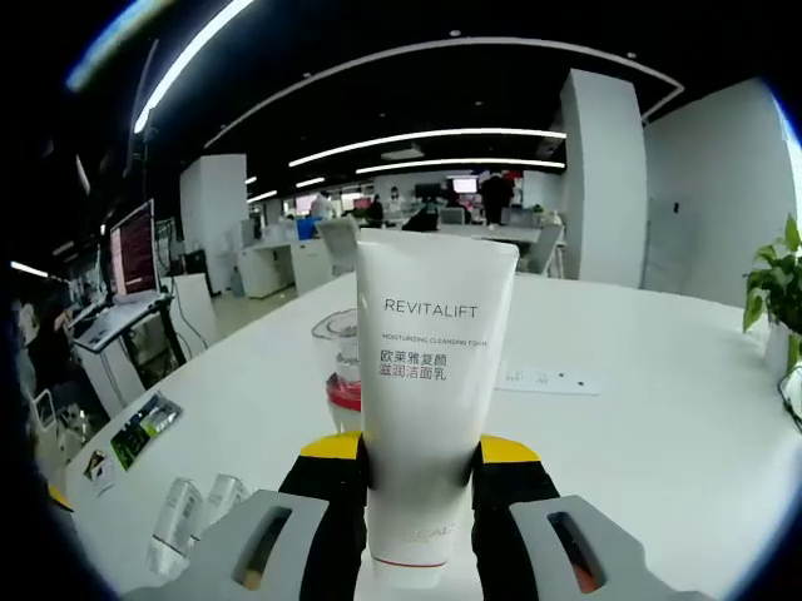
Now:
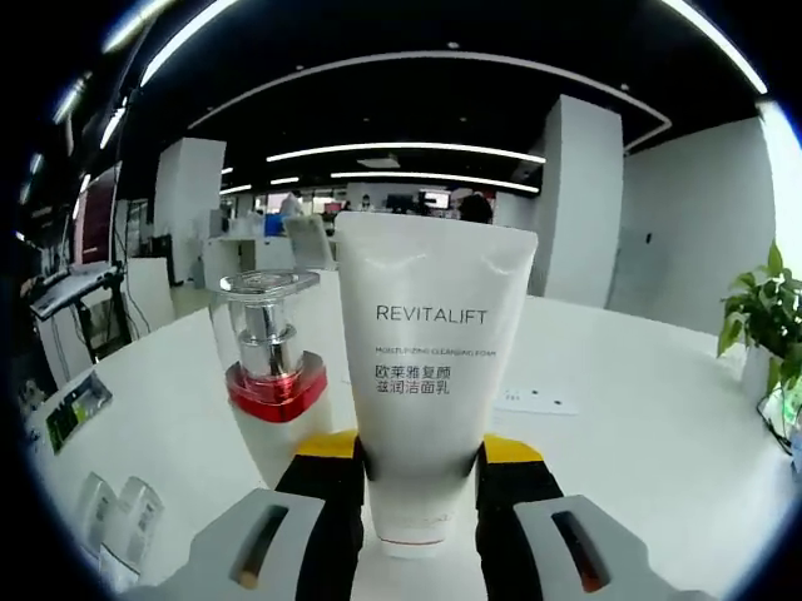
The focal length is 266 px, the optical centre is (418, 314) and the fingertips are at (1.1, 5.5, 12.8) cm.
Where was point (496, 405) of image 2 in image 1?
[521, 388]
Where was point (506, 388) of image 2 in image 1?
[534, 372]
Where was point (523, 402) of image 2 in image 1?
[549, 385]
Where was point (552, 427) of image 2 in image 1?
[573, 409]
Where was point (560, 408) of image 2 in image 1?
[583, 389]
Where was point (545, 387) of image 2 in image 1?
[571, 369]
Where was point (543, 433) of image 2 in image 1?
[564, 415]
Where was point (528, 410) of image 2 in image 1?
[553, 391]
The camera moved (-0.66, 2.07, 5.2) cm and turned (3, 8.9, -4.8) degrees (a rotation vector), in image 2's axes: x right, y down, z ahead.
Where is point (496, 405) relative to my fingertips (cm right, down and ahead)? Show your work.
In image 1: (521, 388)
Lens distortion: too large to triangulate
Depth ≈ 28.6 cm
Right of the camera ≈ 9.1 cm
Down from the camera ≈ 10.5 cm
Offset = (right, down, depth) - fingertips = (9.1, 10.5, 28.6) - (1.1, 5.5, 12.8) = (8.0, 5.0, 15.8) cm
Between the fingers? no
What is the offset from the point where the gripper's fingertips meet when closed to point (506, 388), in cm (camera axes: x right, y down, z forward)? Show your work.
In image 1: (534, 372)
Lens distortion: too large to triangulate
Depth ≈ 31.9 cm
Right of the camera ≈ 11.4 cm
Down from the camera ≈ 9.6 cm
Offset = (right, down, depth) - fingertips = (11.4, 9.6, 31.9) - (1.1, 5.5, 12.8) = (10.3, 4.1, 19.1) cm
Between the fingers? no
